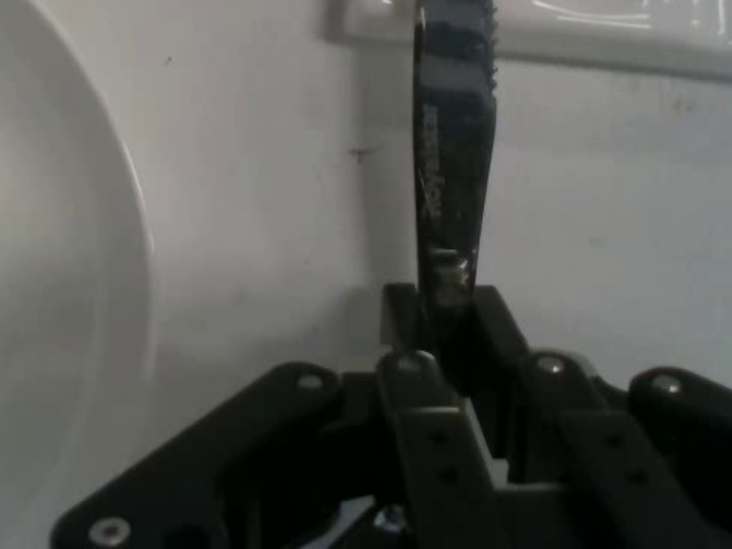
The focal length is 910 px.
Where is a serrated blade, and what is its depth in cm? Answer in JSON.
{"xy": [454, 106], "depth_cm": 16.8}
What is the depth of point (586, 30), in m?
0.196
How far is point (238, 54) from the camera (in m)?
0.210
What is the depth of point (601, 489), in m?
0.100
